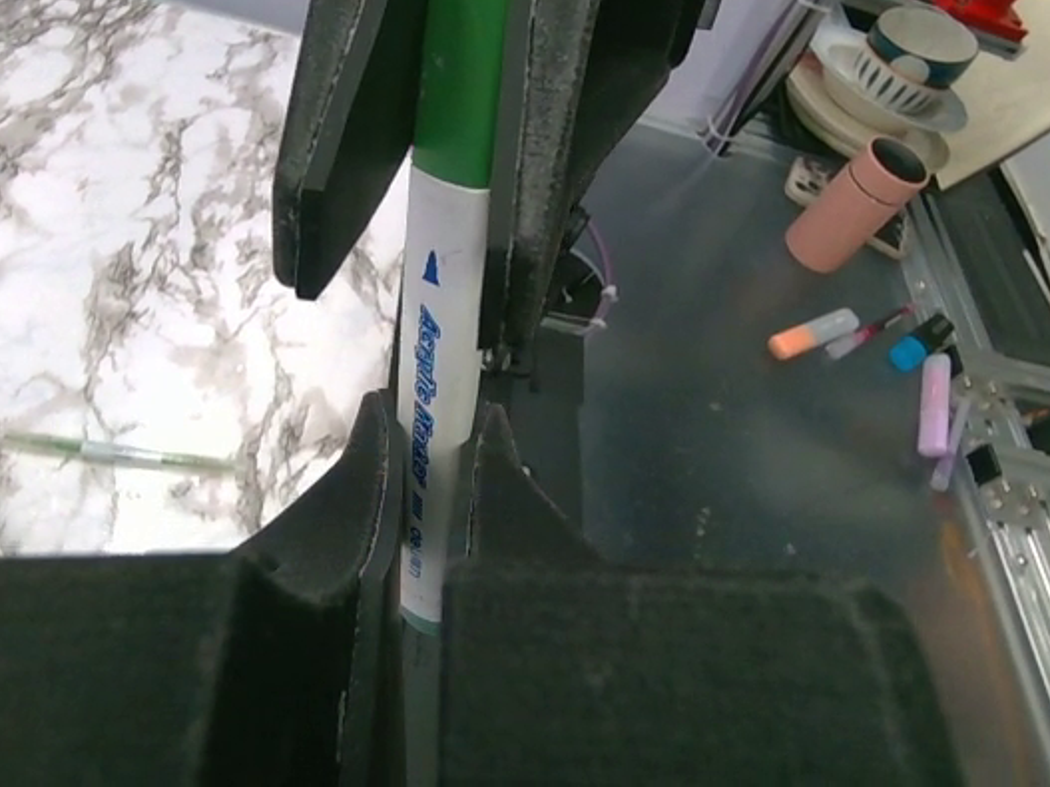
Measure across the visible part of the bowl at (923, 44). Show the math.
True size ~ 11.1 cm
Edge pixels: (883, 14), (961, 73)
Size in pixels = sqrt((961 - 883)**2 + (73 - 14)**2) = 98 px
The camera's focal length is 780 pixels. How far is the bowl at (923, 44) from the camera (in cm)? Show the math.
Depth = focal length * true size / size in pixels = 780 * 11.1 / 98 = 88.3 cm
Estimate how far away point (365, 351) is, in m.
0.59
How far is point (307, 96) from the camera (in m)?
0.08
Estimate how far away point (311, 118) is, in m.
0.08
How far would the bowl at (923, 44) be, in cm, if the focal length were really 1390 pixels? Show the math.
Depth = focal length * true size / size in pixels = 1390 * 11.1 / 98 = 157.4 cm
